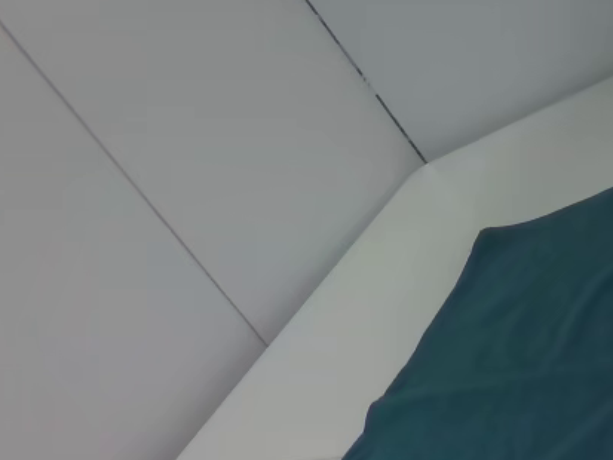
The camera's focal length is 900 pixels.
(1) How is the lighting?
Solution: Dim and soft
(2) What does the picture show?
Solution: A tilted view of a dark teal cloth lying on a plain white surface, with pale grey panels behind it meeting at a corner.
(3) Judging by depth only, is the spot at pixel (112, 448) nearer to the viewer than the spot at pixel (339, 230)?
Solution: Yes.
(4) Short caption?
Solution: Dark teal cloth on a white surface
